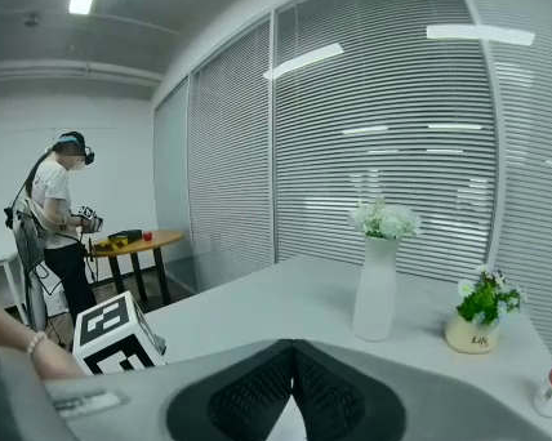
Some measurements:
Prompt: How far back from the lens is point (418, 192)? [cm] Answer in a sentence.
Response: From the lens, point (418, 192) is about 68.6 centimetres away.

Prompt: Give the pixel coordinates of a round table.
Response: (160, 239)

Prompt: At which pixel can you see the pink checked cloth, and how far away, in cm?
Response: I can't find the pink checked cloth in this picture.

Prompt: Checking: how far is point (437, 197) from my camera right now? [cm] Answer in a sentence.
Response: The distance from the camera to point (437, 197) is 63.6 centimetres.

